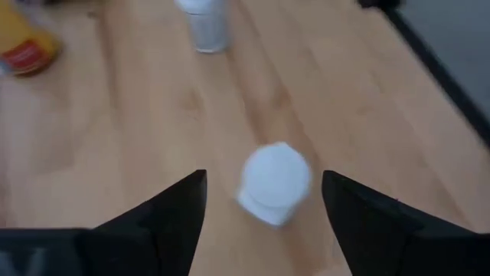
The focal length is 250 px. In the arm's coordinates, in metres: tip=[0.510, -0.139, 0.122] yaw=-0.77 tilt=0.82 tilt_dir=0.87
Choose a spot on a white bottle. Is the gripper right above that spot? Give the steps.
White bottle: at (275, 184)
Spot straight below the gripper: (270, 202)
Gap right in the picture ≈ 0.004 m
Gap up in the picture ≈ 0.011 m
Picture right, in the arm's axes = (cos(yaw), sin(yaw)) = (cos(-0.77), sin(-0.77)) = (0.718, -0.696)
Picture up, in the arm's axes = (-sin(yaw), cos(yaw)) = (0.696, 0.718)
Move = gap right * picture right + gap up * picture up = 0.004 * (0.718, -0.696) + 0.011 * (0.696, 0.718) = (0.011, 0.005) m
Goal = tip + move = (0.510, -0.139) + (0.011, 0.005) = (0.521, -0.134) m
Length of the move = sqrt(0.011^2 + 0.005^2) = 0.012 m
Lined up (within 0.02 m)? 0.012 < 0.02, so yes
